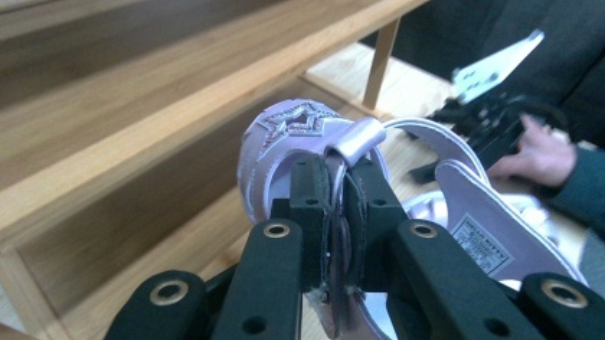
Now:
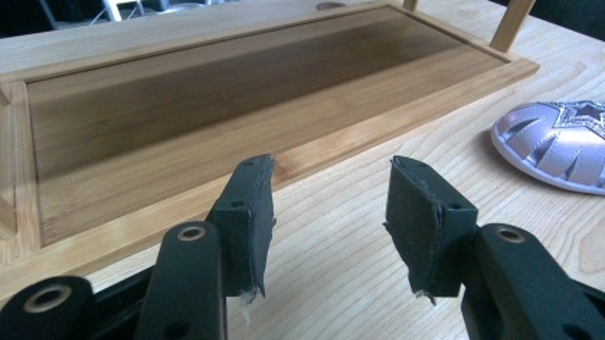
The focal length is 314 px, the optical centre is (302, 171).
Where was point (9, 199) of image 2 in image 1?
[46, 339]
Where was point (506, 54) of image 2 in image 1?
[374, 111]
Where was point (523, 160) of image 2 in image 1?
hidden
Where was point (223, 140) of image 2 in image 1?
[185, 244]
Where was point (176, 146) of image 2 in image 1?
[152, 258]
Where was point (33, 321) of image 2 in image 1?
on the gripper
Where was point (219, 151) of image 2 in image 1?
[185, 255]
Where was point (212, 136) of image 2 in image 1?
[176, 242]
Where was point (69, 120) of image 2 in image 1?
[58, 255]
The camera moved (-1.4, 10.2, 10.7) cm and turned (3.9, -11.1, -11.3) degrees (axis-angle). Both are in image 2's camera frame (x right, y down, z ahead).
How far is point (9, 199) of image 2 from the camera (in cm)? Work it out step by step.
In image 1: (46, 339)
Lens distortion: small
With the camera's turn undone = (46, 339) rotated by (-3.9, 11.1, 11.3) degrees = (103, 300)
Disparity in y = 300 - 199 = 101 px
Pixels from centre = 300 - 171 = 129 px
Depth = (focal length * move down - pixels from centre * move ahead) / disparity = (314 * 10.2 - 129 * 10.7) / 101 = (3202.8 - 1380.3) / 101 = 1822.5 / 101 = 18.0 cm
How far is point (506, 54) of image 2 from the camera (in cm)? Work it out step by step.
In image 1: (374, 111)
Lens distortion: small
With the camera's turn undone = (374, 111) rotated by (-3.9, 11.1, 11.3) degrees = (450, 152)
Disparity in y = 152 - 54 = 98 px
Pixels from centre = 152 - 171 = -19 px
Depth = (focal length * move down - pixels from centre * move ahead) / disparity = (314 * 10.2 - (-19) * 10.7) / 98 = (3202.8 - (-203.3)) / 98 = 3406.1 / 98 = 34.8 cm
